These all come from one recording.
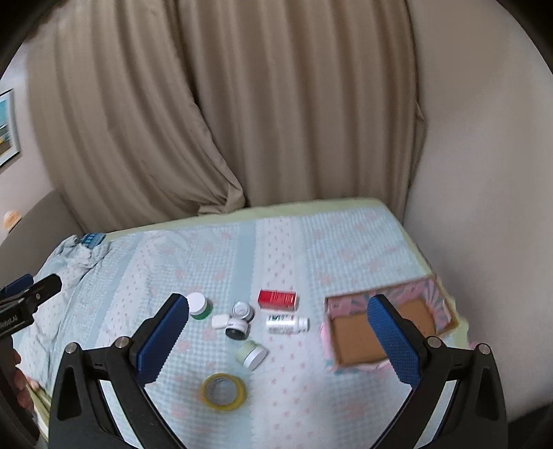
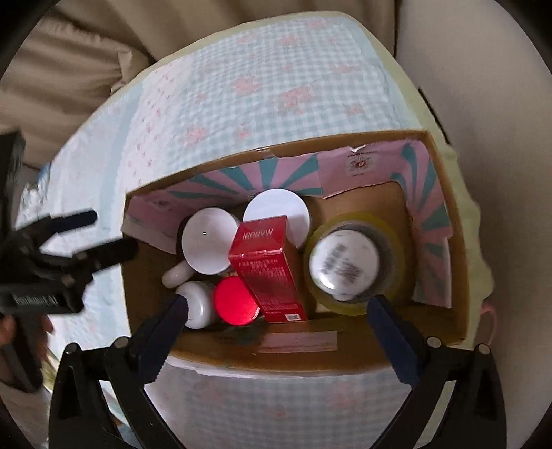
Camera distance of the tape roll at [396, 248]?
~18.1 cm
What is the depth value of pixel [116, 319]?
~31.4 cm
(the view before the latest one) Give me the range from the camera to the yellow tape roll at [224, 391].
~43.7 cm
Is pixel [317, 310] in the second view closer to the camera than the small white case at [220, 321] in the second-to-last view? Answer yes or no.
yes
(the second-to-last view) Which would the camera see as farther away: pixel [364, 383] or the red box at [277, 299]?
the red box at [277, 299]
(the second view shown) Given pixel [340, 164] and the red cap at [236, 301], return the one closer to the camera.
pixel [340, 164]
